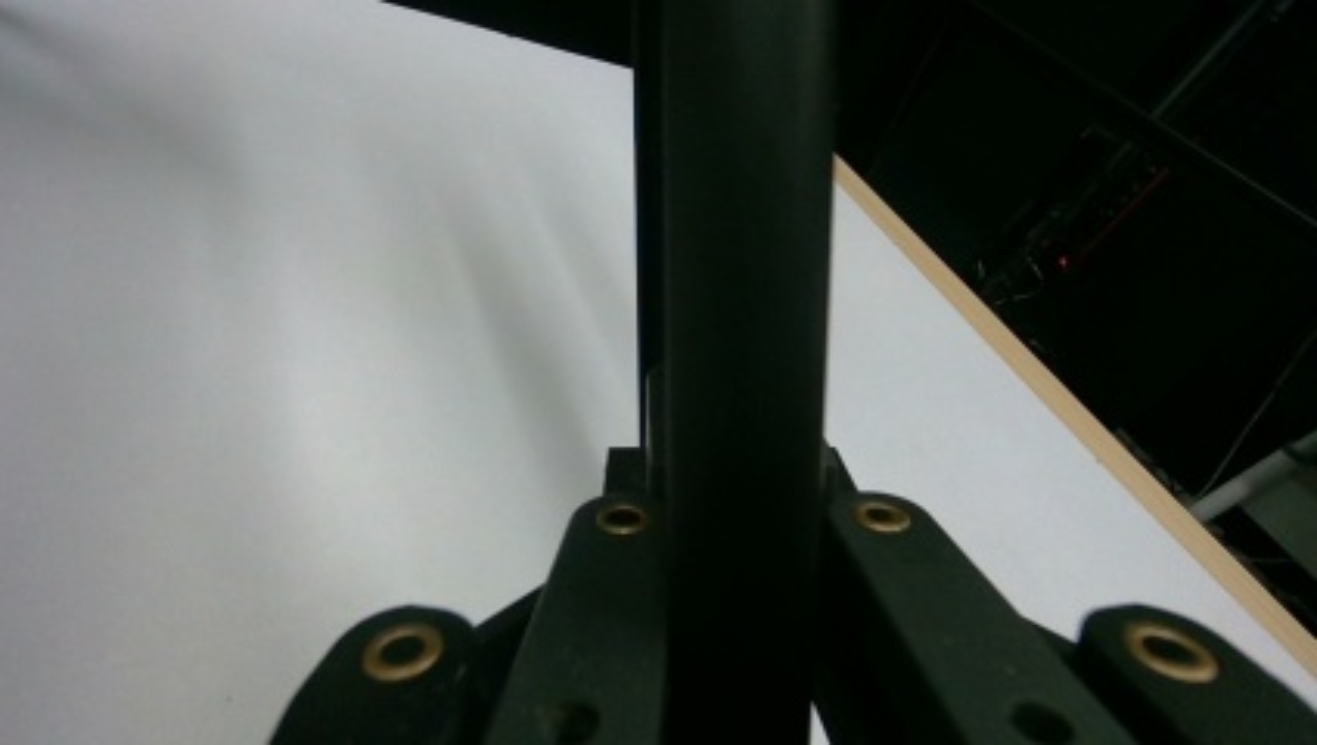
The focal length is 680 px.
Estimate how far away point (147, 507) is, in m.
0.165
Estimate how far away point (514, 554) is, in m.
0.196
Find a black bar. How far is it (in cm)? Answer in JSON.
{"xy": [747, 48], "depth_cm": 4.7}
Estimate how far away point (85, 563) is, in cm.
15.2
